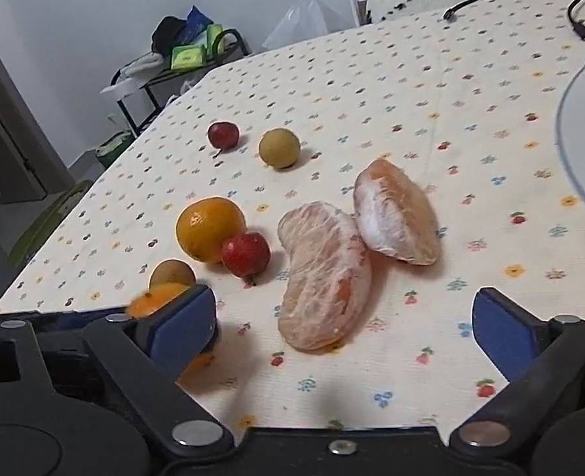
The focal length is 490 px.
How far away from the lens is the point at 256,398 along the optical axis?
19.3cm

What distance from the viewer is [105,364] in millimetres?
78

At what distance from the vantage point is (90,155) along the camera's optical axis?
2.68 meters

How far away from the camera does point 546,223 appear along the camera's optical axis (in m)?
0.19

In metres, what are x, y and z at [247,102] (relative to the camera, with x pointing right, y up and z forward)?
(-0.043, 0.125, 0.444)

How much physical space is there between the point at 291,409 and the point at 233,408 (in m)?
0.03

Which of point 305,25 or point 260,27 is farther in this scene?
point 260,27

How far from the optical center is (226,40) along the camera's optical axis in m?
1.81

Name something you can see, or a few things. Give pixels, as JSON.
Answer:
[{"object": "black cable", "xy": [582, 27]}]

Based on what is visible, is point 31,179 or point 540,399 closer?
point 540,399

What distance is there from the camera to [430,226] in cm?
21.7

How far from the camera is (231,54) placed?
1.81 metres

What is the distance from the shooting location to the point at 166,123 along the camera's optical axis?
0.50m

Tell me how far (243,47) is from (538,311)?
6.211 feet

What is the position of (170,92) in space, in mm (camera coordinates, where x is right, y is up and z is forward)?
(-555, 636, 2076)

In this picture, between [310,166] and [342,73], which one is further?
[342,73]

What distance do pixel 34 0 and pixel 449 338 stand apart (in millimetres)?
2645

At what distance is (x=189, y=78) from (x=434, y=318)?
1.85 meters
